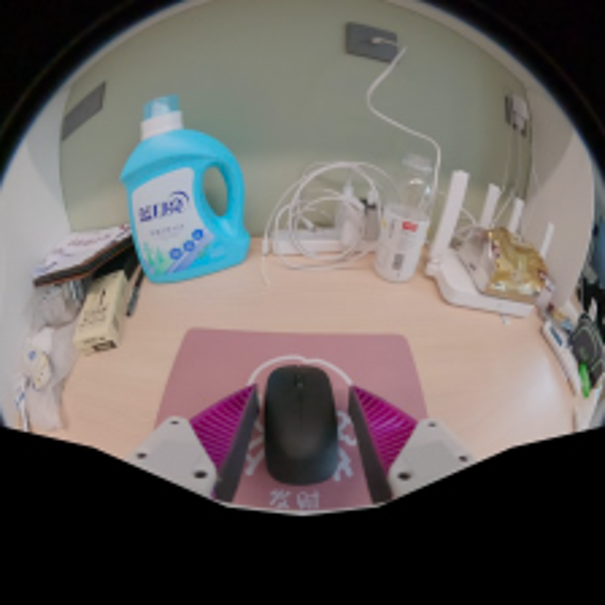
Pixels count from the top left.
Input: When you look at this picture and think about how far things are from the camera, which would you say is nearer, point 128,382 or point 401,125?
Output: Point 128,382
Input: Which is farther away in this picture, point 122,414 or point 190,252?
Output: Point 190,252
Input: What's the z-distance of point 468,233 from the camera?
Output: ~30.8 centimeters
